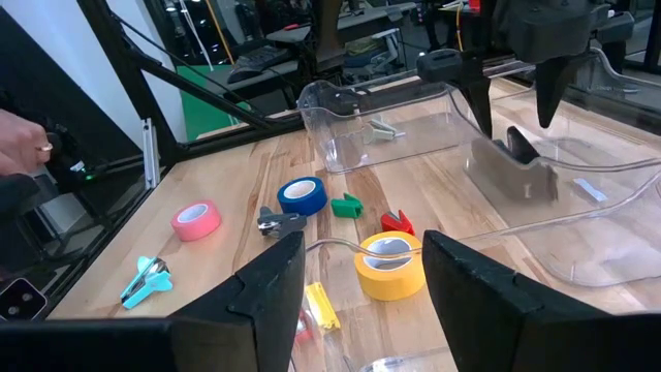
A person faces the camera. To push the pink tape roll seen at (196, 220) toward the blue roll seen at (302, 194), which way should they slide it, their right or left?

left

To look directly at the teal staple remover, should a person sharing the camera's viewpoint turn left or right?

left

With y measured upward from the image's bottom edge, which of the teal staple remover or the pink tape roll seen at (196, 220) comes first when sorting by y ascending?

the teal staple remover

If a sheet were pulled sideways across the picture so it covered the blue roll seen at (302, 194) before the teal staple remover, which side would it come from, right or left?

right

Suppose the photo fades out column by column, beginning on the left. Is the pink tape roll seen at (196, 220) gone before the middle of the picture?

yes

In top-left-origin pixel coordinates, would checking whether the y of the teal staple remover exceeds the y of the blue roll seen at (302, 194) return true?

yes

